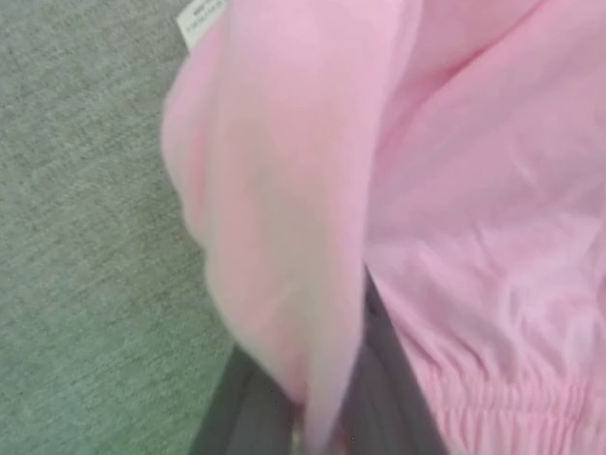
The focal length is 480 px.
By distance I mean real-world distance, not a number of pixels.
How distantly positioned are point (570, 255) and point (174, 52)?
9.8 centimetres

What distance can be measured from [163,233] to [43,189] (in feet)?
0.085

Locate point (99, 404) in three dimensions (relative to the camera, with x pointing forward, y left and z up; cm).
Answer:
(9.4, 4.0, -3.5)

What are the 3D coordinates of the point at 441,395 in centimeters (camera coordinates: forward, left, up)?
(9.9, -2.8, -3.4)

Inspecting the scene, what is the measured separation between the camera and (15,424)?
0.092 meters

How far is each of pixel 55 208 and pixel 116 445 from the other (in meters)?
0.049

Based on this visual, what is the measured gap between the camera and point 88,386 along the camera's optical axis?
94 millimetres

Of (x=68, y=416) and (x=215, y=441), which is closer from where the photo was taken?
(x=215, y=441)

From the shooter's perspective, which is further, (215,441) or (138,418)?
(138,418)

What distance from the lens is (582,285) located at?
0.107 metres

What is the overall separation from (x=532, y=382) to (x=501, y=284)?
21 mm

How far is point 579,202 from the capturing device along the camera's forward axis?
0.108m

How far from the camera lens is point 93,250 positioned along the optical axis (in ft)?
0.314

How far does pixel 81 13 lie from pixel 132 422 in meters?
0.086

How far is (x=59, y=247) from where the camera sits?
0.312 feet

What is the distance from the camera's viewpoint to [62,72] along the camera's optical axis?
0.323ft

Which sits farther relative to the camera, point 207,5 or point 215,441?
point 207,5

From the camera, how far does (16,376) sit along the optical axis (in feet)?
0.304

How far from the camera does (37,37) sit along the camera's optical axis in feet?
0.324

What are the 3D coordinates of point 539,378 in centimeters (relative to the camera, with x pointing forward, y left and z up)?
(10.1, -5.0, -3.2)
